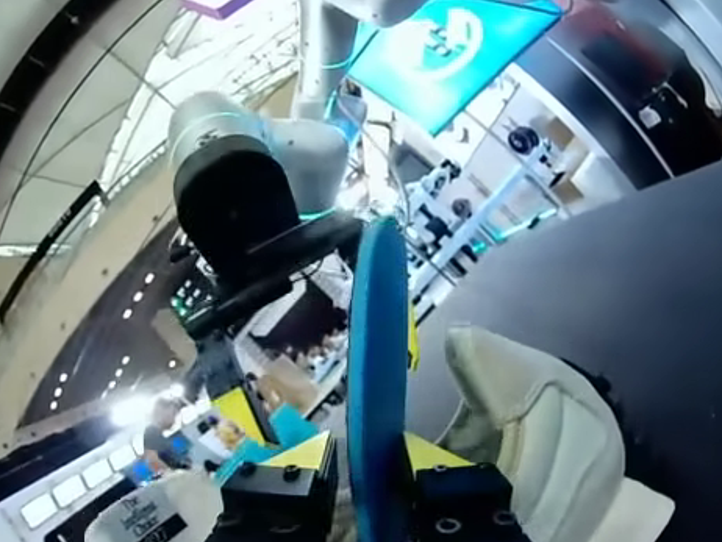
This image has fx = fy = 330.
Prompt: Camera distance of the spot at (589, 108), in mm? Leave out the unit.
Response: 1310

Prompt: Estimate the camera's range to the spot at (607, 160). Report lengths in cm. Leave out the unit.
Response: 140

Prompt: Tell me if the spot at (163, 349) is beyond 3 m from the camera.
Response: yes

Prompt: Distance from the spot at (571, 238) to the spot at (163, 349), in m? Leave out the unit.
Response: 7.33

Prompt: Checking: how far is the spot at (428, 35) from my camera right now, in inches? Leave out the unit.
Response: 48

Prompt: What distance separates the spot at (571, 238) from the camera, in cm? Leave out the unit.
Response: 43

